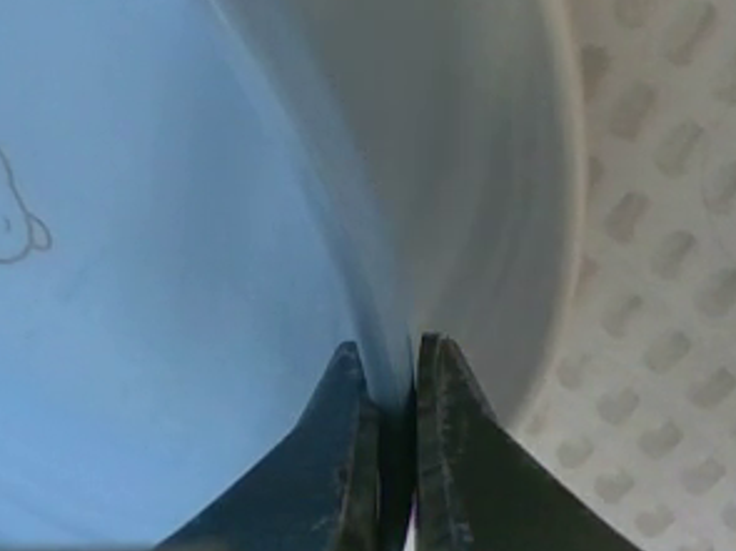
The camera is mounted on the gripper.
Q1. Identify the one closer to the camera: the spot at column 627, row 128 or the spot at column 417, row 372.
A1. the spot at column 417, row 372

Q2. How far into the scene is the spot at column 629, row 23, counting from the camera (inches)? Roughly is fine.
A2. Close to 6 inches.

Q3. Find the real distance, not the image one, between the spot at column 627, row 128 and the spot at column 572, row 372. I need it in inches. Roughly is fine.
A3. approx 2 inches

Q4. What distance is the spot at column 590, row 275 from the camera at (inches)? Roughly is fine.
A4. About 7 inches from the camera.

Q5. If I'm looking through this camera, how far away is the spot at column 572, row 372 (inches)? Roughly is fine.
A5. Somewhere near 8 inches.

